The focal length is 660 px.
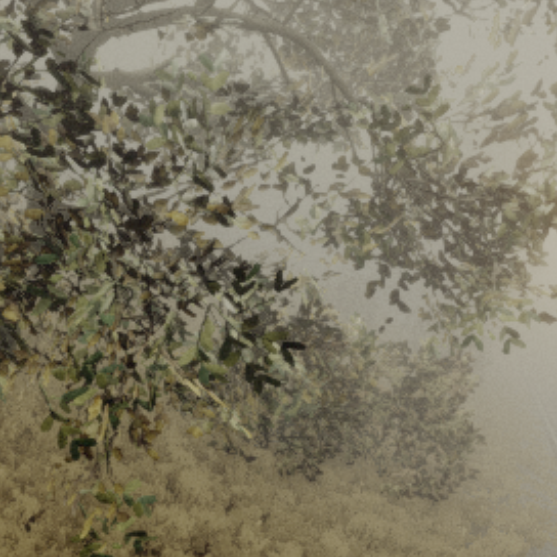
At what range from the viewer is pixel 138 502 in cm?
603

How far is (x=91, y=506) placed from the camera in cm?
935

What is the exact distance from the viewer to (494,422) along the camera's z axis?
28.1 metres

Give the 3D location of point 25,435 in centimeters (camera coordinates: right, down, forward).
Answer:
(-430, 267, 1058)

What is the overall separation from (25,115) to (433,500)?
1224 cm

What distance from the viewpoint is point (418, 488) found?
51.1 feet

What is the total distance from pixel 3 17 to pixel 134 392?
4459mm

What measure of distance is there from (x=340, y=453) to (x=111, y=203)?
12152 mm

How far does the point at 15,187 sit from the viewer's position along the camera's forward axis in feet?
21.6

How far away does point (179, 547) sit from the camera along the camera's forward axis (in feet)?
29.7

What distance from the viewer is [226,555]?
9269 mm

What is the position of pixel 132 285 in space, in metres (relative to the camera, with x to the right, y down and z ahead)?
(-1.53, 0.10, 6.61)

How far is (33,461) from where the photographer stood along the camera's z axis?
982 cm

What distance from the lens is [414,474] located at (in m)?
14.9

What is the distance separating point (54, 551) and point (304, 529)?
474 cm

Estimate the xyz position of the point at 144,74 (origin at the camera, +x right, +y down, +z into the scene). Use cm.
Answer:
(-240, -350, 1153)
